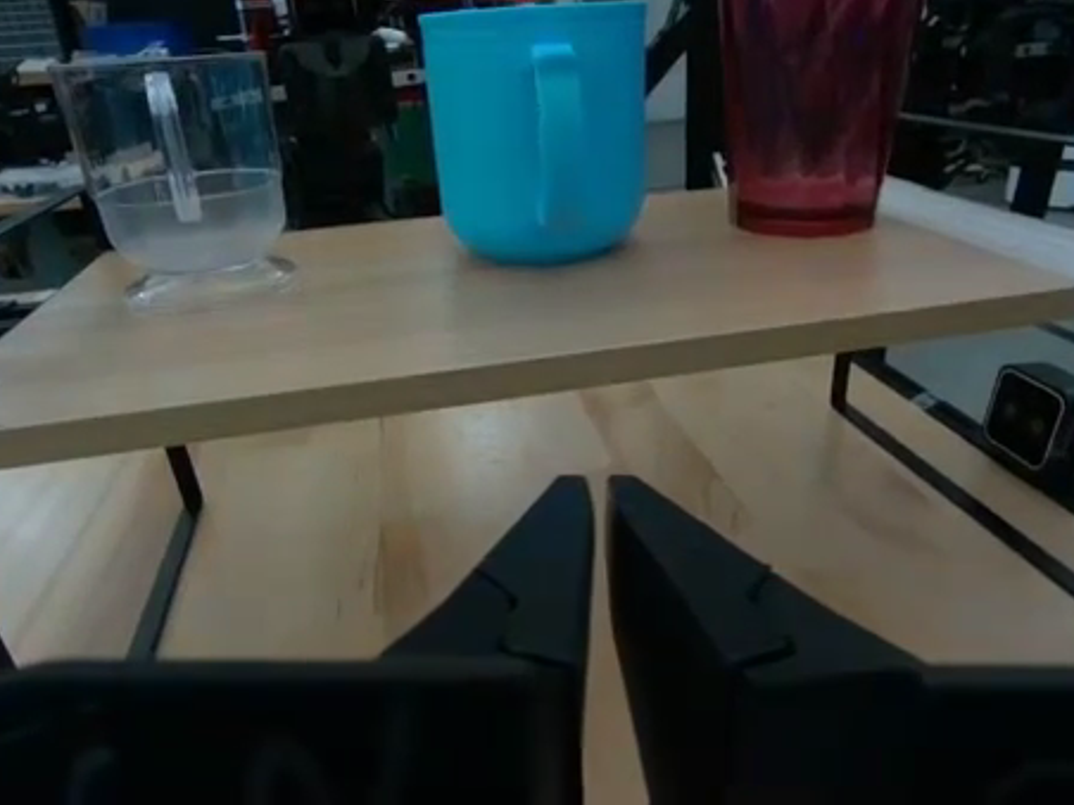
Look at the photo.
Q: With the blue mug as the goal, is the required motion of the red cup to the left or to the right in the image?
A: left
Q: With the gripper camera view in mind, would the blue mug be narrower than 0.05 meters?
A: no
